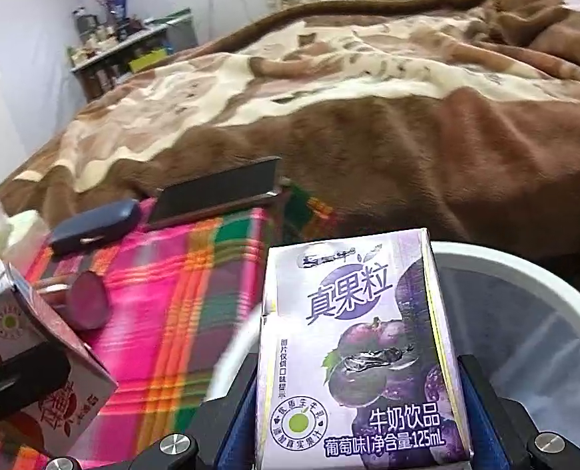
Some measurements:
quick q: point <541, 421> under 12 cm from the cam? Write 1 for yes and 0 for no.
0

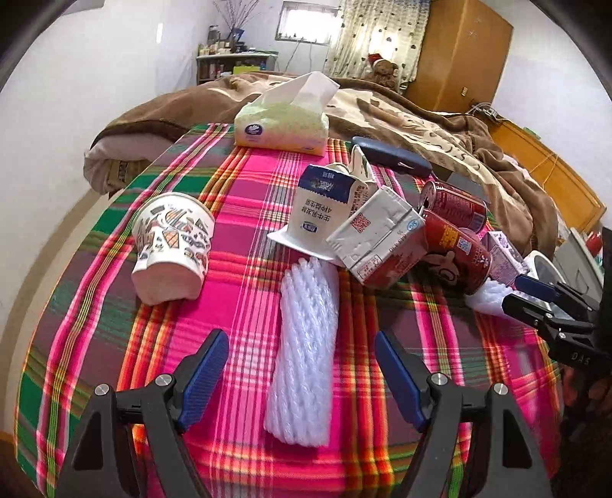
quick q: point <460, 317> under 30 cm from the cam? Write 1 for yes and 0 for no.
1

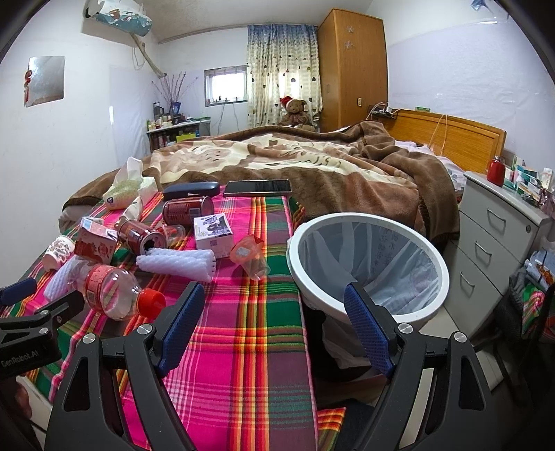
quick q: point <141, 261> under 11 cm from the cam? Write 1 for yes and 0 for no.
0

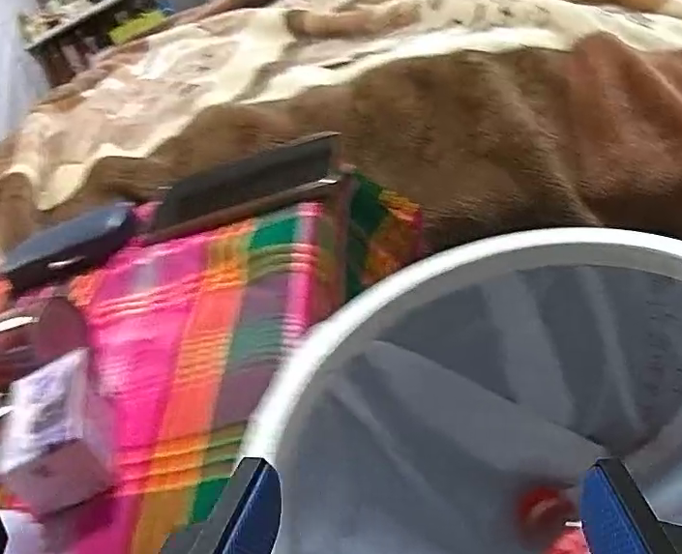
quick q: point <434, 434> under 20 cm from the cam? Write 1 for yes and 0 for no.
0

